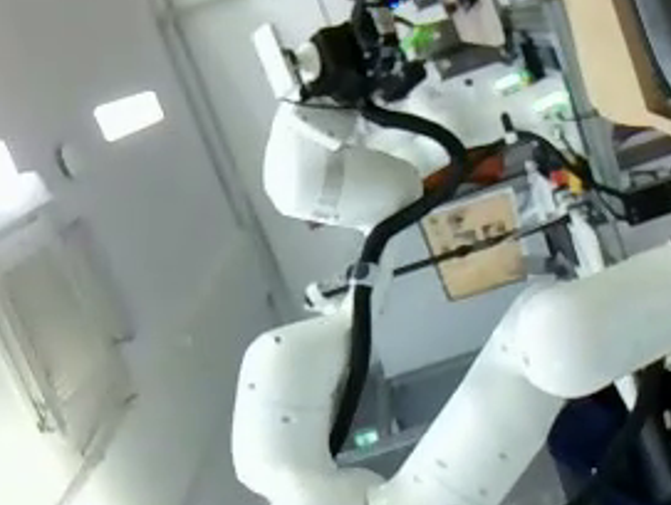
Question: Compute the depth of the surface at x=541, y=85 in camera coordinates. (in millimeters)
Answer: I'd estimate 2478 millimeters.

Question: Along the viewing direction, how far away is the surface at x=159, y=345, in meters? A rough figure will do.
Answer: Depth: 3.82 meters.

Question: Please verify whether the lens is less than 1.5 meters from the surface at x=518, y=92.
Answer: no

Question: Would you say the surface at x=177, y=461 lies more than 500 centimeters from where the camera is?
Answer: no

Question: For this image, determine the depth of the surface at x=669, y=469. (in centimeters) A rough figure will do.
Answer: About 298 centimeters from the camera.

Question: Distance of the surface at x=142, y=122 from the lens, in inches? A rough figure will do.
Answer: I'd estimate 176 inches.

